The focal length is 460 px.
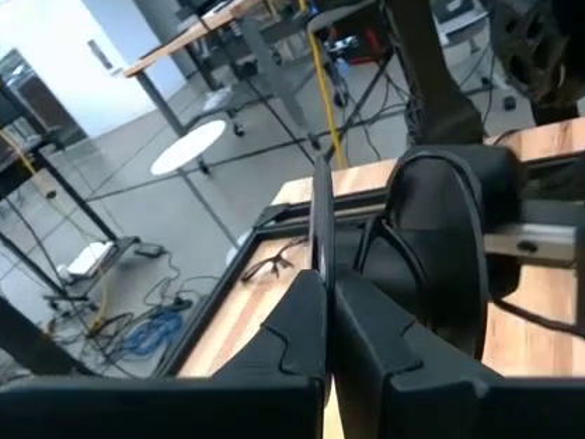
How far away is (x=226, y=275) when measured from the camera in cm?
77.6

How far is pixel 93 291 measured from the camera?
284.7 centimetres

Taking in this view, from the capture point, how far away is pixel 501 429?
3.8 cm

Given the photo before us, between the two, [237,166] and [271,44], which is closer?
[271,44]

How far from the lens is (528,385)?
36 millimetres

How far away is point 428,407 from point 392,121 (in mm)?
2765

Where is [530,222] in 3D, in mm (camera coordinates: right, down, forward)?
(79, 1, 152)

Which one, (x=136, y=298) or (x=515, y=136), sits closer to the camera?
(x=515, y=136)

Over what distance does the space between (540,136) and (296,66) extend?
9.675 ft

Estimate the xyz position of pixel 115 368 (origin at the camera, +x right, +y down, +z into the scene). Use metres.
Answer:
(-0.832, 0.699, 2.123)

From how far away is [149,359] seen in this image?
6.734 feet

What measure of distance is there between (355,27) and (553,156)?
0.504 metres

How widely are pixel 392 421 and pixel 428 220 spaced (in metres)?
0.085

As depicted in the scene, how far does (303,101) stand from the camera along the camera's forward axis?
10.877ft

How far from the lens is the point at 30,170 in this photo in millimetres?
2523

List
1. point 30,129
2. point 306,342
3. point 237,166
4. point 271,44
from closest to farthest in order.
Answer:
point 306,342
point 30,129
point 271,44
point 237,166

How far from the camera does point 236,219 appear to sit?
2729 mm

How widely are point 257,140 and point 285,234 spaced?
9.412 feet

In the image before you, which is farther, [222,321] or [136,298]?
[136,298]

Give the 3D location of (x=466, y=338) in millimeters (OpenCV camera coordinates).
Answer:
(45, 31, 118)

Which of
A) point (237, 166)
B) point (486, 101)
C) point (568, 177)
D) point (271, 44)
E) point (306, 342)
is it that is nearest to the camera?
point (306, 342)

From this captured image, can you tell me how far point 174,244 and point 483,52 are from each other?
207.4 centimetres

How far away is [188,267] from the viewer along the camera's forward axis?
100.58 inches
